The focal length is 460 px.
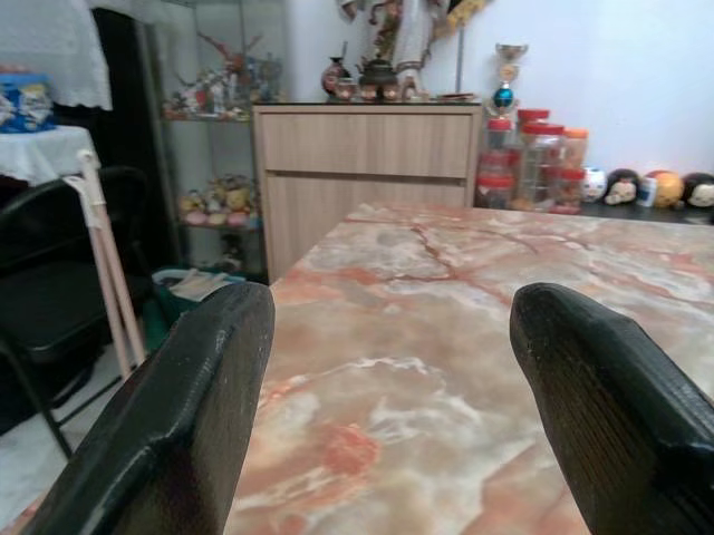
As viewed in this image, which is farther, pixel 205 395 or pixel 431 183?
pixel 431 183

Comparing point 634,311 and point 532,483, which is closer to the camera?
point 532,483

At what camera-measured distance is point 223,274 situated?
1.676 metres

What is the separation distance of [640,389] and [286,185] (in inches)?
48.88

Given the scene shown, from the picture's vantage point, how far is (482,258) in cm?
61.3

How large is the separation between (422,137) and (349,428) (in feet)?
2.997

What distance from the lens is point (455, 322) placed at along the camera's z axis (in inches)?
17.66

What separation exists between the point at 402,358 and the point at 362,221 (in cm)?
41.3

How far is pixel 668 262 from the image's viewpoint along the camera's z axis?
0.597 metres

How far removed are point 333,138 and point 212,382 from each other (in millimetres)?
1156

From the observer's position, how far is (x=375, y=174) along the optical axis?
117.3 centimetres

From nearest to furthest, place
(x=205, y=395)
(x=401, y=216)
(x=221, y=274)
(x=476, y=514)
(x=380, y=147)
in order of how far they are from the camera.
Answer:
(x=205, y=395), (x=476, y=514), (x=401, y=216), (x=380, y=147), (x=221, y=274)

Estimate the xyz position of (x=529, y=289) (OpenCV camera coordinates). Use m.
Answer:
(0.037, 0.005, 0.100)

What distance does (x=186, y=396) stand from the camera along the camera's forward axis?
0.198ft

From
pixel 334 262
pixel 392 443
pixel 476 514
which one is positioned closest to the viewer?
pixel 476 514

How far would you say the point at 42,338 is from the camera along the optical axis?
1.015 metres

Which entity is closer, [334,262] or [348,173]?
[334,262]

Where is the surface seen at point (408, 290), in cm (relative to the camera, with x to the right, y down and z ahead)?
(5.4, 2.7, 51.7)

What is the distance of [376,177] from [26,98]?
3.790 feet

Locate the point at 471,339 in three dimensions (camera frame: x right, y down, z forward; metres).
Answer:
(0.103, 0.068, 0.420)

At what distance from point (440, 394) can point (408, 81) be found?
116.7cm

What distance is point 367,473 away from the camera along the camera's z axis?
27.7cm

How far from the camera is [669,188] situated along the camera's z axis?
1.416m
